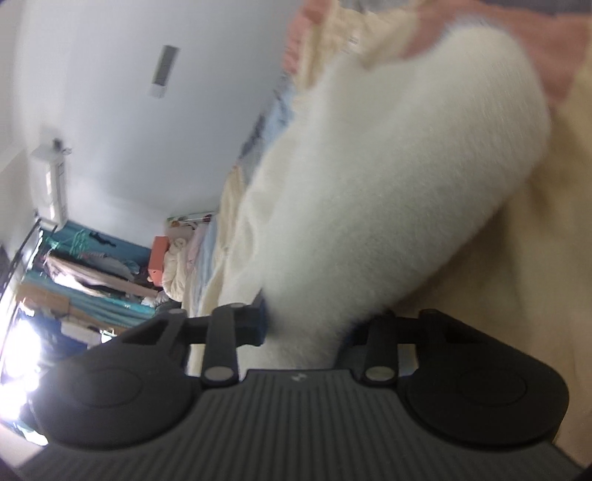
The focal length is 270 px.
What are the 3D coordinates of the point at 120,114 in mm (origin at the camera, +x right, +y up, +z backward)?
(-1253, 798, -1496)

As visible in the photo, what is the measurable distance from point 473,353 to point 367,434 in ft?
0.12

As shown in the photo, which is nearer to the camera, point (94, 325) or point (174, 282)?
point (94, 325)

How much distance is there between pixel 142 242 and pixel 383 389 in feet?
9.14

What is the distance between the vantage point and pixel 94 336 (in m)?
1.17

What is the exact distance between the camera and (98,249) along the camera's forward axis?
1.70 meters

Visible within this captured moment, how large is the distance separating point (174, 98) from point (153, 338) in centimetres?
187.4

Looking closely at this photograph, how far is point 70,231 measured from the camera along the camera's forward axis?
1946 millimetres

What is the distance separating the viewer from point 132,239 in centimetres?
230.3

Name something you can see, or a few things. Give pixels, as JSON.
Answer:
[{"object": "air conditioner", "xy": [50, 185]}]

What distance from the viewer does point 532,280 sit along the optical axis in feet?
0.29

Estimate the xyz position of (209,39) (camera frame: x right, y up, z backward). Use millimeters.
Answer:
(-546, 1150, -1313)

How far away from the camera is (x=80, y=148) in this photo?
157.0 centimetres

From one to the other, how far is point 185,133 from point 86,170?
978mm

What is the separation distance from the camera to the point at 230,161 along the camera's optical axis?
193.3 centimetres

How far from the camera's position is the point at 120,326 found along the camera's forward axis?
4.748 feet

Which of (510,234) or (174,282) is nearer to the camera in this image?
(510,234)
